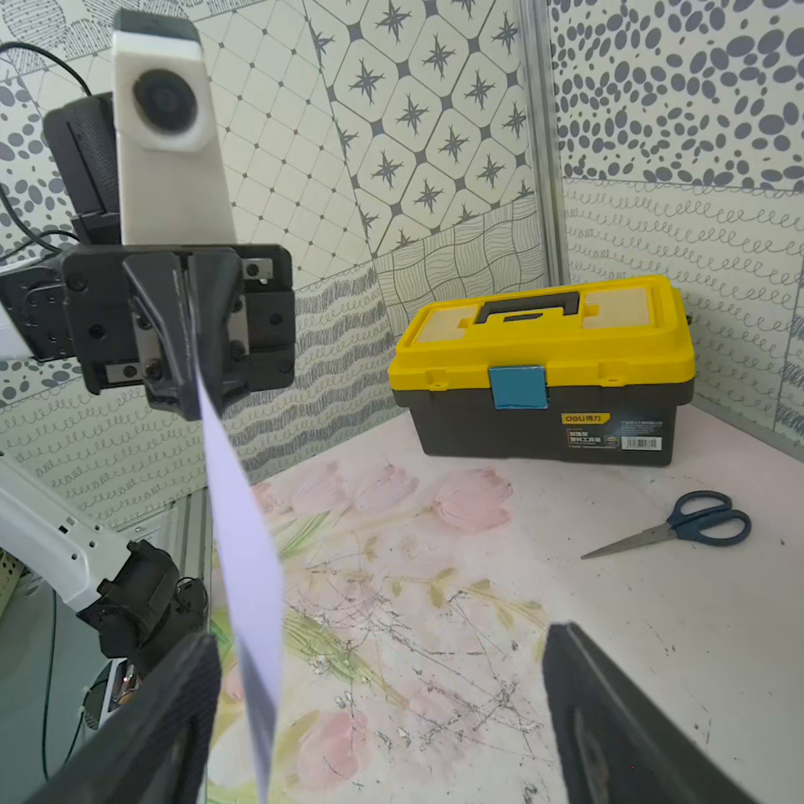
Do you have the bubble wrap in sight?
No.
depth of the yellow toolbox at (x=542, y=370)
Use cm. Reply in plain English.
I'd estimate 52.9 centimetres.
